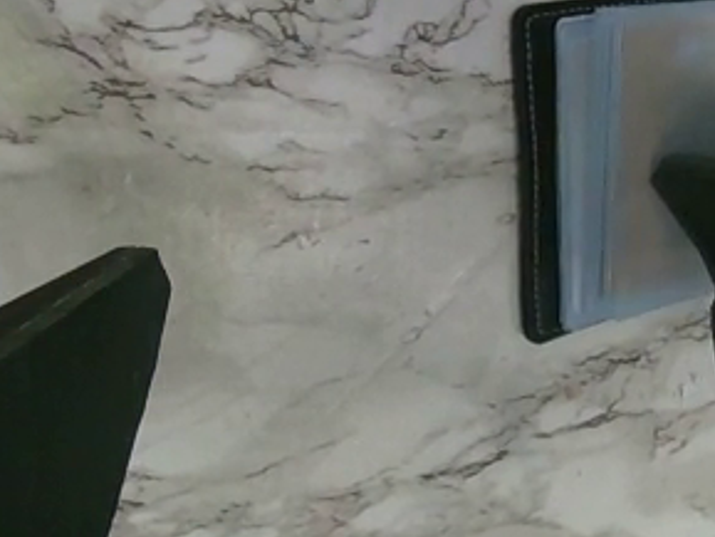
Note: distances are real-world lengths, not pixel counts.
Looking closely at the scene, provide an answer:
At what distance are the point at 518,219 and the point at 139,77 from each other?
0.117 m

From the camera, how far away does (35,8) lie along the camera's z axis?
0.223m

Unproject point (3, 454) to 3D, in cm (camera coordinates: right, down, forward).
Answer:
(-3.6, 1.9, 10.8)

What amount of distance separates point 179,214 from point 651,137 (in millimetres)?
138

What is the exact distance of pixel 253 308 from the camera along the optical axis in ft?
0.879

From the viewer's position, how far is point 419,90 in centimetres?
26.3

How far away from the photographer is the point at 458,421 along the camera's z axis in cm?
30.6

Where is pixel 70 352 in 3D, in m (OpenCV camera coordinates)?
(-0.034, 0.010, 0.122)

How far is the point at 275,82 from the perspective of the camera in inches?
9.77

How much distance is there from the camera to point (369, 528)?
307mm

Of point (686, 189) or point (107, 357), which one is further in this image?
point (686, 189)

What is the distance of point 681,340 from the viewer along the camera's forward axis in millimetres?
329

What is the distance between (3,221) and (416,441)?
0.446ft

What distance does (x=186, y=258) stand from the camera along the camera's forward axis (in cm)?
25.6

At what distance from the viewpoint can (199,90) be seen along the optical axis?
0.795 ft

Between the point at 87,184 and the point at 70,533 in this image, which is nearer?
the point at 70,533

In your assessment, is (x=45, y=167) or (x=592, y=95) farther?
(x=592, y=95)

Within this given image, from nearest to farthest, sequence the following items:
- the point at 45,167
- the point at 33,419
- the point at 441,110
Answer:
the point at 33,419, the point at 45,167, the point at 441,110

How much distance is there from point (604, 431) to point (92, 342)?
238 mm

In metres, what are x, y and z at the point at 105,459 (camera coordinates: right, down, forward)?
(-0.032, 0.024, 0.134)

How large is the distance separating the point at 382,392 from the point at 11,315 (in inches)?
7.16

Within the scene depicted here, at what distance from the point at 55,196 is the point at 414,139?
0.093 metres

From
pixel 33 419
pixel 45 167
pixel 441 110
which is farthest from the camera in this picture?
pixel 441 110
